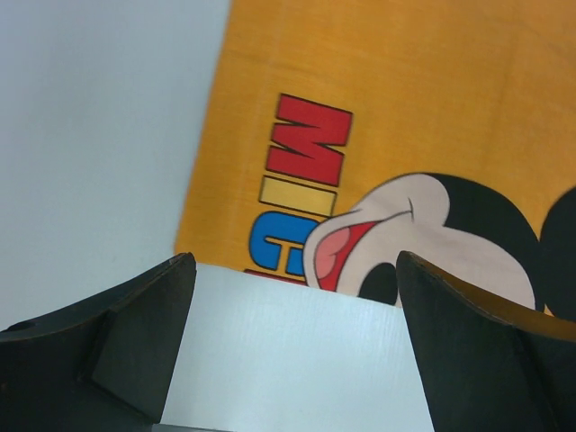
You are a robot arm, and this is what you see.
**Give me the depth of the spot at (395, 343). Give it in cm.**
About 36.6 centimeters

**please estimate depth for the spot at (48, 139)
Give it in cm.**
About 32.4 centimeters

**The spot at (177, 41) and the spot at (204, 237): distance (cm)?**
About 18.6 centimeters

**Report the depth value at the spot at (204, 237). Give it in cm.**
About 34.1 centimeters

